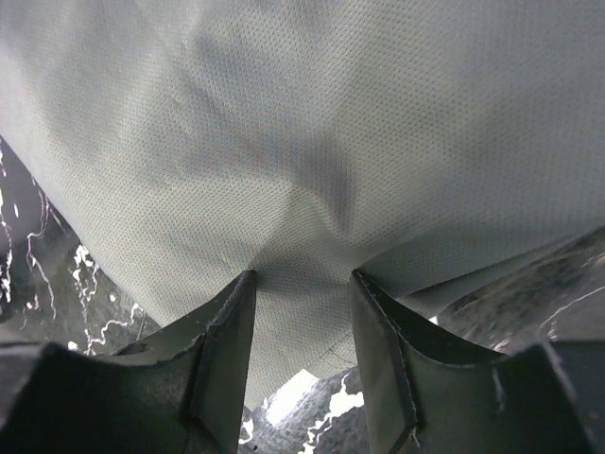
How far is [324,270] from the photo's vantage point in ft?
0.460

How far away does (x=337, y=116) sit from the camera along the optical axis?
112mm

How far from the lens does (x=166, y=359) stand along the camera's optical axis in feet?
0.200

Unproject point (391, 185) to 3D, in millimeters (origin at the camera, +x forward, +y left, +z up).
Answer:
(114, -26, 14)

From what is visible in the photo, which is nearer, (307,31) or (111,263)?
(307,31)

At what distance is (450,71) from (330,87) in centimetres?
3.3

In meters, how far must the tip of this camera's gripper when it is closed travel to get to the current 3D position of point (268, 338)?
0.033

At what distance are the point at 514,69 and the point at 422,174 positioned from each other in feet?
0.115

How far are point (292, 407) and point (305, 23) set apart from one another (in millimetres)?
187

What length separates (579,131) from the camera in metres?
0.097

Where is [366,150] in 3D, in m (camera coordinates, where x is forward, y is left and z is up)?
(0.112, -0.018, 0.024)

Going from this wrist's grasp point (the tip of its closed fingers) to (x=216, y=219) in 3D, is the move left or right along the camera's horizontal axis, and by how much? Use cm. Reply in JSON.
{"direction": "left", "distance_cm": 3.2}

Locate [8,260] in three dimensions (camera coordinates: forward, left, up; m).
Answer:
(0.304, 0.247, -0.024)

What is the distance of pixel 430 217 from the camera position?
11.5 cm

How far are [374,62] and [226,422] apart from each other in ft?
0.341

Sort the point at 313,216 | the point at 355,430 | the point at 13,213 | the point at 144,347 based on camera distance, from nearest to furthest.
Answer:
the point at 144,347, the point at 313,216, the point at 355,430, the point at 13,213

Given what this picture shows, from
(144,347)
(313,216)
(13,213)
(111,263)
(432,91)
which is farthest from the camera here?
(13,213)

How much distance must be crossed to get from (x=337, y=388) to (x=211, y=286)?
0.084 m

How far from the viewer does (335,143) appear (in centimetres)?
11.5

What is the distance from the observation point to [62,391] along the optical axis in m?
0.037

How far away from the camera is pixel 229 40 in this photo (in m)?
0.115

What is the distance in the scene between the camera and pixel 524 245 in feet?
0.374

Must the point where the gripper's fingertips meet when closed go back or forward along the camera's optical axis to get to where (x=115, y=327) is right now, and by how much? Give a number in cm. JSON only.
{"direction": "forward", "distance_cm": 11.3}

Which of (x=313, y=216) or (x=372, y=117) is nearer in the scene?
(x=372, y=117)

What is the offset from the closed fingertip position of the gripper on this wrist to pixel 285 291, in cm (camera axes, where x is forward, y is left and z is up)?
(0.0, 0.7, -0.5)
